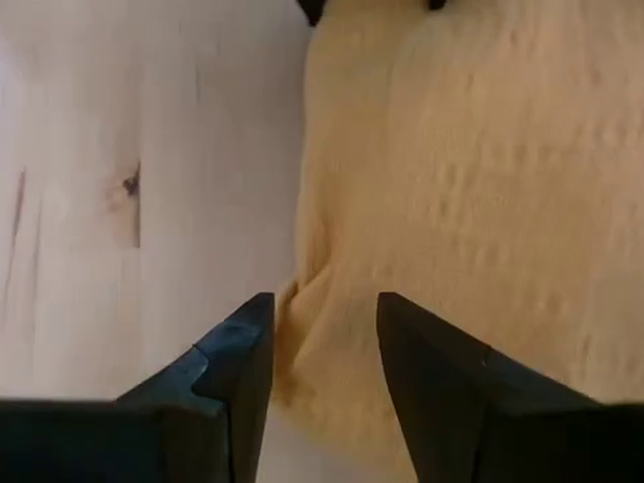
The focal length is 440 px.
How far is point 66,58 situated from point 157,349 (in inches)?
5.26

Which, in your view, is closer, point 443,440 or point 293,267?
point 443,440

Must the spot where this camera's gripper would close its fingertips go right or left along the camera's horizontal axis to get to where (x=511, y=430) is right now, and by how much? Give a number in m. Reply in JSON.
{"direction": "right", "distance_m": 0.022}

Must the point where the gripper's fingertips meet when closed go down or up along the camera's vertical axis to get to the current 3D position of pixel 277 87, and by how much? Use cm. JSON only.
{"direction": "up", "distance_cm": 8.0}

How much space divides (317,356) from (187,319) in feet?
0.164

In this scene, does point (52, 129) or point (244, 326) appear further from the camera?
point (52, 129)

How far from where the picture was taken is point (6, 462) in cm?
3.2

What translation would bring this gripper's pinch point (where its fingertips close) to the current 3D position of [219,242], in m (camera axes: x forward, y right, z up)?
(0.050, -0.041, 0.019)

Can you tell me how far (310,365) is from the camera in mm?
138

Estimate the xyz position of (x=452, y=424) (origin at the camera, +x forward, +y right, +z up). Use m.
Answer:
(0.071, 0.021, -0.029)

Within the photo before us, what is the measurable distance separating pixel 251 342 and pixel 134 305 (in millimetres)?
99

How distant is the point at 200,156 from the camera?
6.59 inches

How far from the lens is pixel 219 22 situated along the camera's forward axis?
18.1 centimetres

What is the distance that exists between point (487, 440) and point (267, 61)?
15.9cm

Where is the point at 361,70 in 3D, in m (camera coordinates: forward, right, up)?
(0.167, 0.015, 0.065)

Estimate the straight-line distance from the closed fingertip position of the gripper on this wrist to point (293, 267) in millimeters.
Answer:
49

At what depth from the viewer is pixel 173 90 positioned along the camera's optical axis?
0.573 feet

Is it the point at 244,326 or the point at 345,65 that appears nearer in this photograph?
the point at 244,326

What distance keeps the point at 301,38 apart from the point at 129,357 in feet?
0.465

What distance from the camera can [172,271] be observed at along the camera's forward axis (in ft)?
0.516

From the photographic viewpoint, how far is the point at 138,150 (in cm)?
16.9

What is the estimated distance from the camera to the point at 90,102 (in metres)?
0.175

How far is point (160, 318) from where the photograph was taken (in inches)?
6.04

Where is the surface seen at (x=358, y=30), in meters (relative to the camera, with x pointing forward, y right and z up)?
(0.170, 0.014, 0.082)

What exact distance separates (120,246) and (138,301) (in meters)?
0.023
